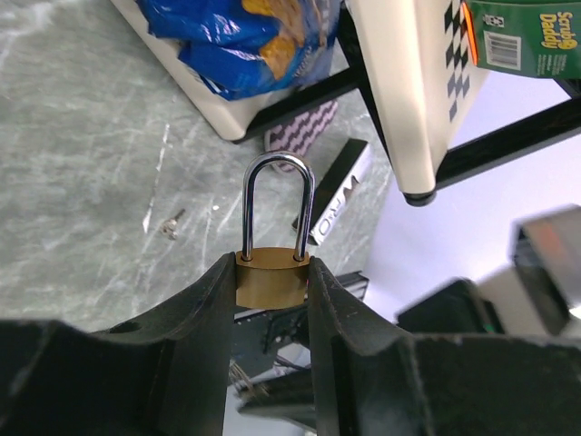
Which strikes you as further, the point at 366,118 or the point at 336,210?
the point at 366,118

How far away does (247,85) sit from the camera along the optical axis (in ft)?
0.849

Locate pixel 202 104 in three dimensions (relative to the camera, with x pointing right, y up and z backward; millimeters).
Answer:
(-85, 113, -348)

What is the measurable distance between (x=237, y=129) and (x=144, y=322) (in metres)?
0.315

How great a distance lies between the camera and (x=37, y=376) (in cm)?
3.1

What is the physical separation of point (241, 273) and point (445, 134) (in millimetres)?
202

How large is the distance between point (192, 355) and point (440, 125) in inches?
9.13

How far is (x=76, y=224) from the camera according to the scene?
0.985ft

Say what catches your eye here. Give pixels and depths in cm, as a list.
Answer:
- brass padlock [270,285]: 14.5 cm

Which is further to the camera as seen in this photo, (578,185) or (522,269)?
(578,185)

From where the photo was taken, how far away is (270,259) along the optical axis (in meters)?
0.151

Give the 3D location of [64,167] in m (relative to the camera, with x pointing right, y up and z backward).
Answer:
(-0.177, 0.042, -0.278)

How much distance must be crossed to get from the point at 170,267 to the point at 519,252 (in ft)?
1.109

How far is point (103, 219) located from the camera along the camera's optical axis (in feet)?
1.041

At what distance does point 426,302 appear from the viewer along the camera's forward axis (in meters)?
0.173

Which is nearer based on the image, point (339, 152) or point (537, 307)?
point (537, 307)

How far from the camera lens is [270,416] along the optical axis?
0.602 ft

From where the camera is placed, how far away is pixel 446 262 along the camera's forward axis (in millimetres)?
793
